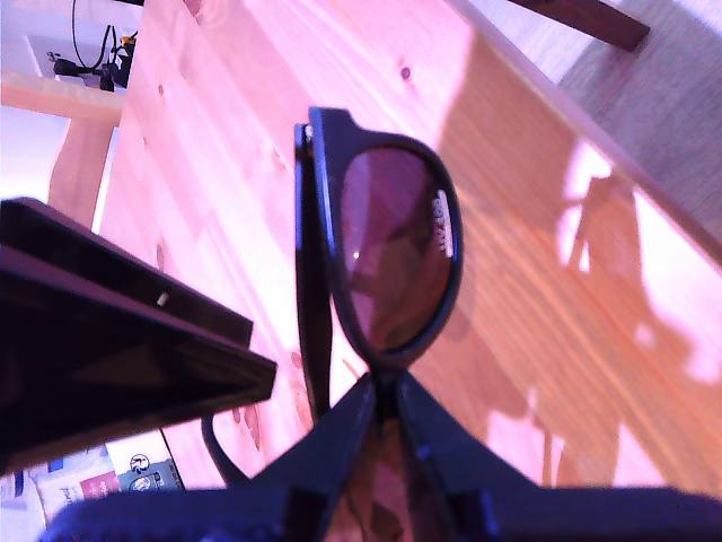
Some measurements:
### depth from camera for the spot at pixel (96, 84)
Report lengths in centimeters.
about 126.7 cm

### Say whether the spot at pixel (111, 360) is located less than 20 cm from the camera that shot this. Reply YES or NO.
YES

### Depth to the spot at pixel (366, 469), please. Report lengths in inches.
about 4.2 in

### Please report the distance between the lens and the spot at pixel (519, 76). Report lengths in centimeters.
about 19.8 cm

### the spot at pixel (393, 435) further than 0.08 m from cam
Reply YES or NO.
YES

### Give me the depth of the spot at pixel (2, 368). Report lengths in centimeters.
about 9.7 cm

